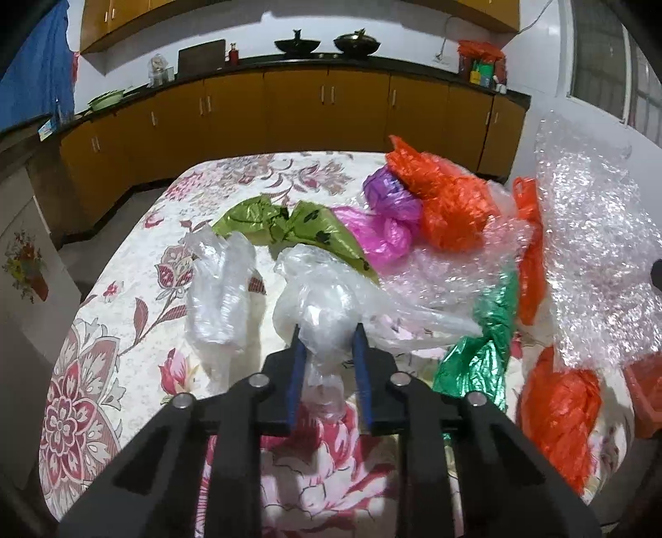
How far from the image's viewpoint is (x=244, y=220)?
0.231m

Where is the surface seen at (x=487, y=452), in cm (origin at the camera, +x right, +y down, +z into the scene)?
(4.0, 4.7, 4.3)

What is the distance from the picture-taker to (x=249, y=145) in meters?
1.412

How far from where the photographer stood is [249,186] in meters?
0.324

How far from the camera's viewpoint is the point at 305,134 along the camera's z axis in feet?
4.613

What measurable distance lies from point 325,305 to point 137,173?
80.05 inches

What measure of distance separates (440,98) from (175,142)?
69.29 inches

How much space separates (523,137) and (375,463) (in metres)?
2.273

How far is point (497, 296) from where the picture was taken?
5.75 inches

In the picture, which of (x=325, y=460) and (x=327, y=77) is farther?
(x=327, y=77)

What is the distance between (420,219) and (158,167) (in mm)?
1885

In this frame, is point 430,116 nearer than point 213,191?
No

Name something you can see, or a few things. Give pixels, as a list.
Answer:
- clear plastic bag (319,298)

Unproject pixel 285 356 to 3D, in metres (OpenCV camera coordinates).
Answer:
(-0.017, 0.033, 0.092)

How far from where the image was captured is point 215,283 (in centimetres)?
13.2

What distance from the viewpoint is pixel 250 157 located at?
1.300ft

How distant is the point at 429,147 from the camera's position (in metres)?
1.503

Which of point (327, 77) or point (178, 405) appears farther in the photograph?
point (327, 77)
